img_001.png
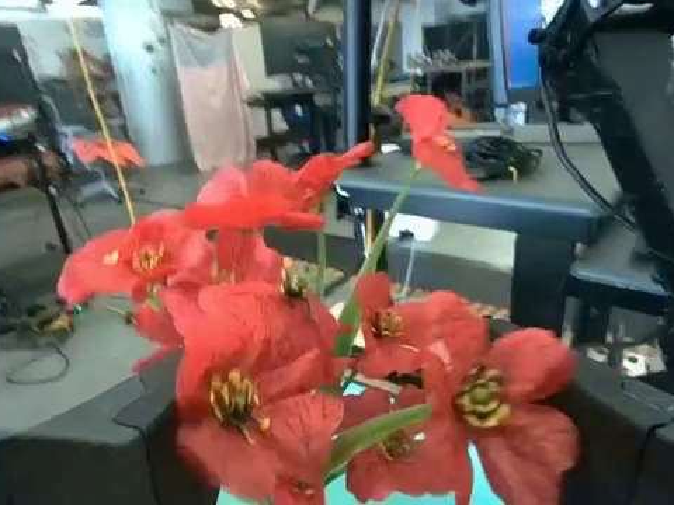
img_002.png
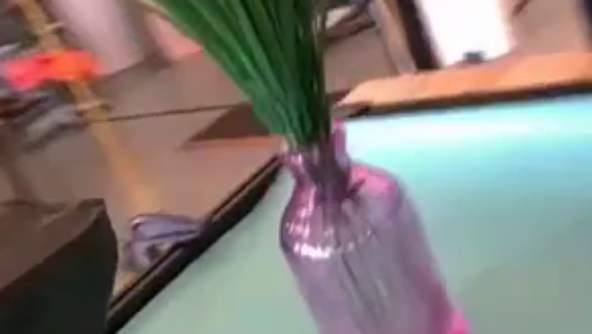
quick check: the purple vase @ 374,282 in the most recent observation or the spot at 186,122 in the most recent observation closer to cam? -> The purple vase @ 374,282 in the most recent observation
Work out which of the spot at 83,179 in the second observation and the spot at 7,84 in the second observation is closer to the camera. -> The spot at 83,179 in the second observation
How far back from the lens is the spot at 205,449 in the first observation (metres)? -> 0.07 meters
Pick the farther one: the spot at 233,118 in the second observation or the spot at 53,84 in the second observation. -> The spot at 53,84 in the second observation
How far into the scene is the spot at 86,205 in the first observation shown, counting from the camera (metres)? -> 4.18 meters
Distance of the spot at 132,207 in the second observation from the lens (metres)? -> 3.03 meters
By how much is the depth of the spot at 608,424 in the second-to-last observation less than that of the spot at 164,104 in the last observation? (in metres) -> 4.33 meters
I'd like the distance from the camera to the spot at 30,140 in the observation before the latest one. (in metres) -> 2.54 meters
